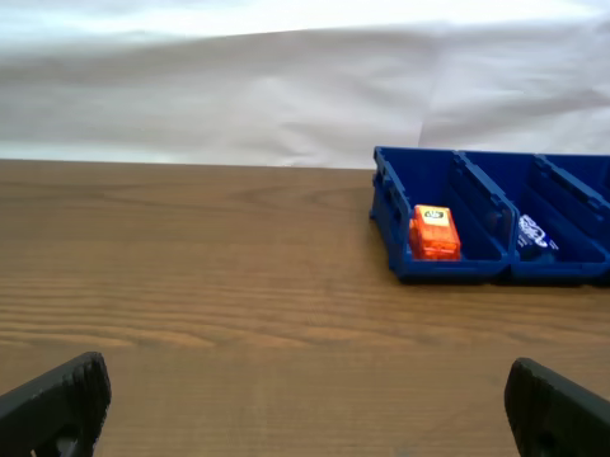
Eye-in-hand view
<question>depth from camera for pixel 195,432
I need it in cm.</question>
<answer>Approximately 25.8 cm</answer>
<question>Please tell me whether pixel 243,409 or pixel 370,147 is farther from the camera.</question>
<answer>Pixel 370,147</answer>
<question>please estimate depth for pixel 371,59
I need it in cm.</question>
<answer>Approximately 54.0 cm</answer>
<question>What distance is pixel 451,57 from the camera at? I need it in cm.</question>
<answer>Approximately 54.4 cm</answer>
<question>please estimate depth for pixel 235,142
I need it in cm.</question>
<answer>Approximately 59.5 cm</answer>
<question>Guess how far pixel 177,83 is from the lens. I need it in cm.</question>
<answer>Approximately 54.9 cm</answer>
